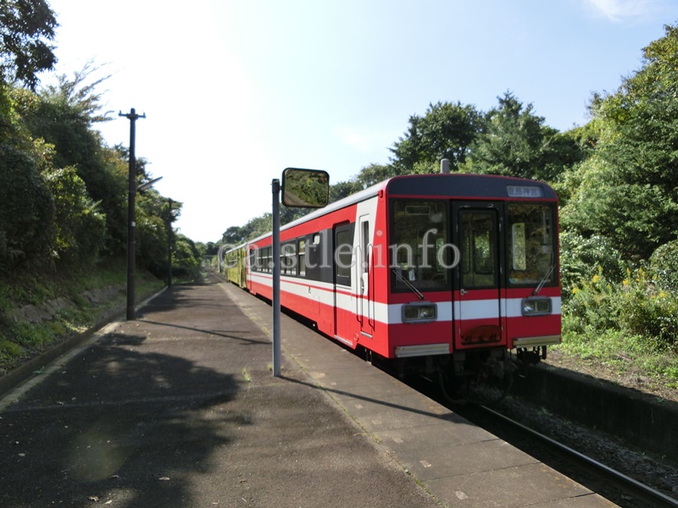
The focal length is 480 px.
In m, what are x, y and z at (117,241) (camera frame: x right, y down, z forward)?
(-11.07, -0.61, 23.88)

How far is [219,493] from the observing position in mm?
3441

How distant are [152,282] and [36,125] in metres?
14.2

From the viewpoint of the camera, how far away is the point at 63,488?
3518 mm

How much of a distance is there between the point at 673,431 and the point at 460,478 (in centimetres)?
369

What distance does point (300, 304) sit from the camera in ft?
35.8

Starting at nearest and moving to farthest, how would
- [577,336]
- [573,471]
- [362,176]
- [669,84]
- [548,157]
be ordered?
1. [573,471]
2. [577,336]
3. [669,84]
4. [548,157]
5. [362,176]

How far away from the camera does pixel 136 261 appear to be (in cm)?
3328

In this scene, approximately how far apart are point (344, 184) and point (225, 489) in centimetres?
5469

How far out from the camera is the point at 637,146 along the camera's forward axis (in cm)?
1196

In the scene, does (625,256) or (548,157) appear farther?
(548,157)

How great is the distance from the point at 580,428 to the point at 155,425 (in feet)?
18.2

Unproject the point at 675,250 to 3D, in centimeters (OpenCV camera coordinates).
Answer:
(701, -8, 995)

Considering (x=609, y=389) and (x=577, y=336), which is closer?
(x=609, y=389)

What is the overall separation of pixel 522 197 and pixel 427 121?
3002 centimetres

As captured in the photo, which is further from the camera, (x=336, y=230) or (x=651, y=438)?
(x=336, y=230)

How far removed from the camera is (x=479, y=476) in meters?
3.66

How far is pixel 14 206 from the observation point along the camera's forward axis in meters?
8.79

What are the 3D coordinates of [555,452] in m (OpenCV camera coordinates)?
(2.57, 2.35, 5.66)

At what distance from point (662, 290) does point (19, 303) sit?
41.0 ft

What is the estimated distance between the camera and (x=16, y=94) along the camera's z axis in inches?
563

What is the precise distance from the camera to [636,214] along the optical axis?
1155 centimetres

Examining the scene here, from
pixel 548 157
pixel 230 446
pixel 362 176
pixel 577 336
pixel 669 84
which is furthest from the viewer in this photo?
pixel 362 176
